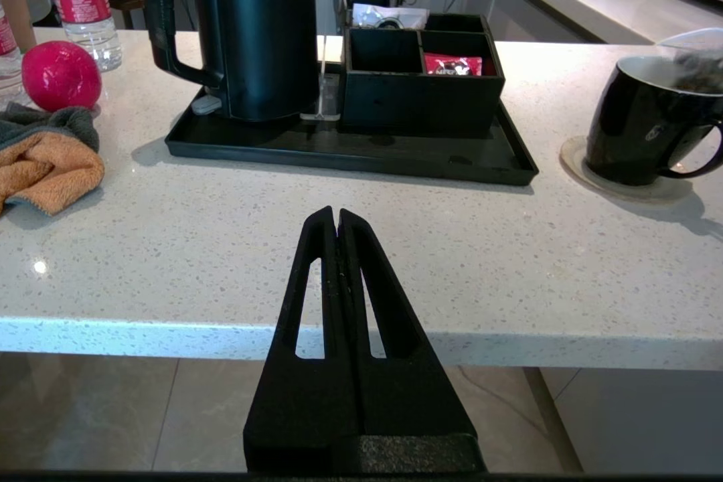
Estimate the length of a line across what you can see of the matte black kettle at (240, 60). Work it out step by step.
Physical size ≈ 16.6 cm
Endpoints: (154, 60), (316, 60)
Size in pixels = 316 − 154 = 162 px
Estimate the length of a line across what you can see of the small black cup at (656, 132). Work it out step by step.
Physical size ≈ 11.6 cm
Endpoints: (656, 57), (656, 179)
Size in pixels = 179 − 57 = 122 px
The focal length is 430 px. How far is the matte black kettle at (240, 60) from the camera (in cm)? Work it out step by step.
Depth = focal length × physical size ÷ size in pixels = 430 × 16.6 ÷ 162 = 44.1 cm
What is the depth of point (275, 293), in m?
0.31
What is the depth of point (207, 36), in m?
0.43
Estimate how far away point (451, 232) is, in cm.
36.2
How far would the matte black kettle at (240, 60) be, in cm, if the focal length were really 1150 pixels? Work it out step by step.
Depth = focal length × physical size ÷ size in pixels = 1150 × 16.6 ÷ 162 = 117.8 cm
